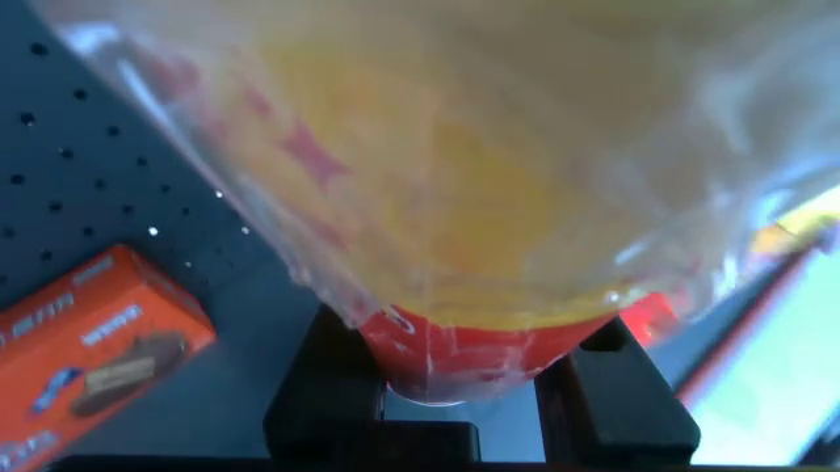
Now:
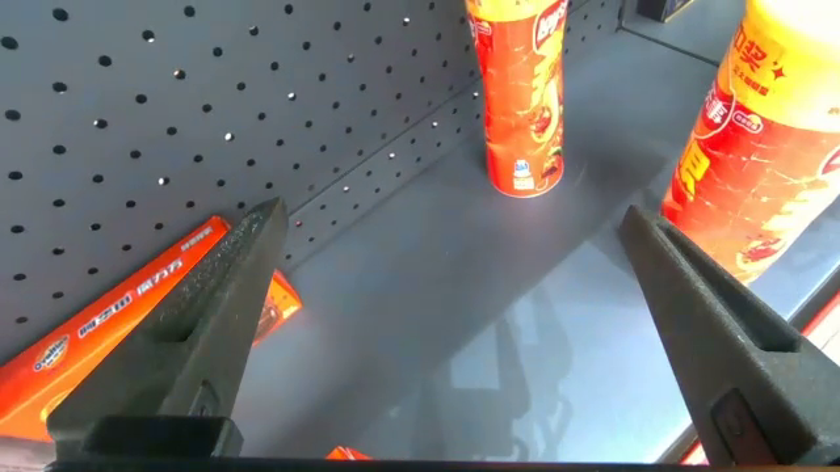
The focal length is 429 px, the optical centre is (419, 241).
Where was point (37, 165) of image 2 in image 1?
out of view
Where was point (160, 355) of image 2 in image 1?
on the gripper
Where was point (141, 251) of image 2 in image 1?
[20, 282]
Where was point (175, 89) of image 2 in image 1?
[72, 109]
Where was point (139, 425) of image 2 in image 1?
on the gripper
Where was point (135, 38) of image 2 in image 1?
[19, 50]
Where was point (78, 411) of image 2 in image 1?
on the gripper
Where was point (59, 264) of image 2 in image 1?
out of view
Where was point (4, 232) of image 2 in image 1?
out of view
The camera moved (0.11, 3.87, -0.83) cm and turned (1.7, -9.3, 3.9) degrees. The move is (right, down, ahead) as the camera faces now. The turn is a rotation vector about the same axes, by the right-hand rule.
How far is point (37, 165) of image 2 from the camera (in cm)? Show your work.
Match in image 1: out of view, so can't triangulate
Depth ≈ 22.0 cm
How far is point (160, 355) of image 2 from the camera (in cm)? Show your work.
Match in image 1: it moves with the camera, so can't triangulate
Depth ≈ 7.4 cm
